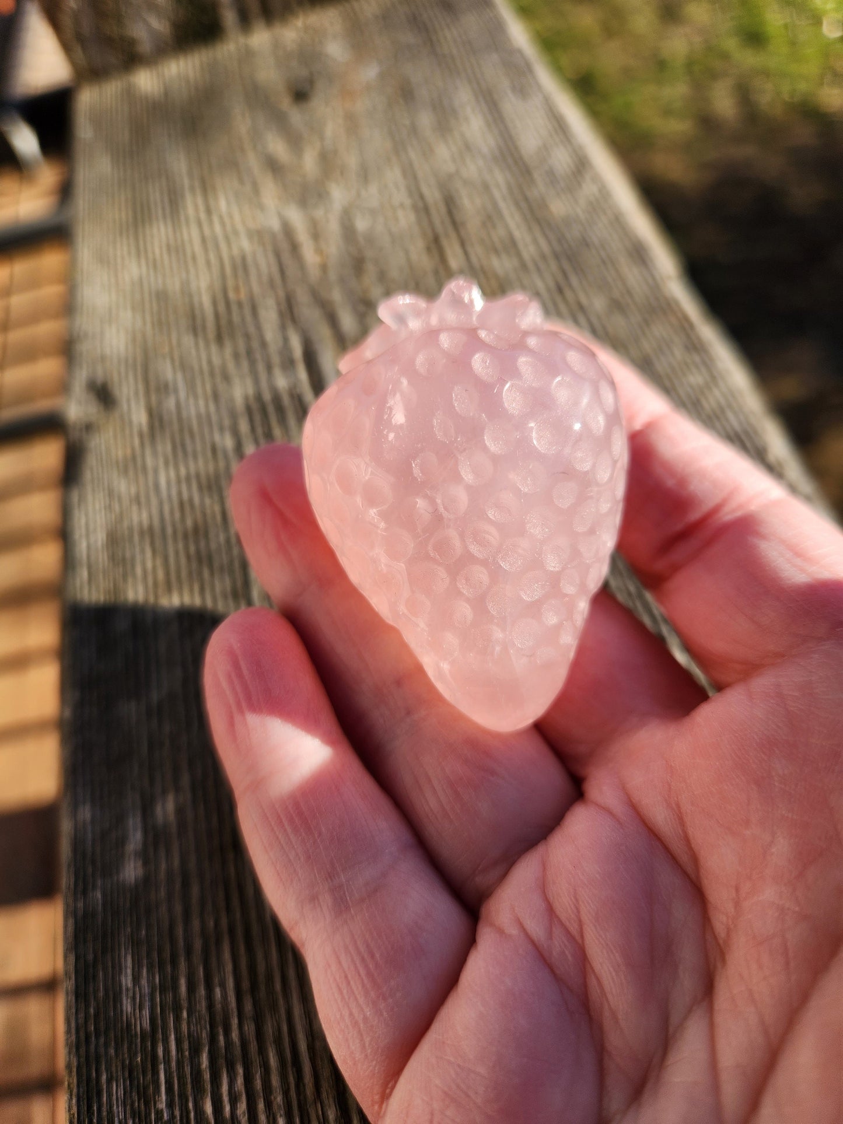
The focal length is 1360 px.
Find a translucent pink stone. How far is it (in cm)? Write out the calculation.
Position in the image: (471, 490)
Edges: (447, 284), (511, 726)
Size in the image = √((511 - 447)² + (726 - 284)²) = 447 px
Real size ≈ 6.0 cm
Depth = focal length × real size / size in the image = 1360 × 6.0 / 447 = 18.3 cm
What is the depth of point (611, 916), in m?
0.169
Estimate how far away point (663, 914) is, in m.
0.170
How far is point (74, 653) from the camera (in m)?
0.209
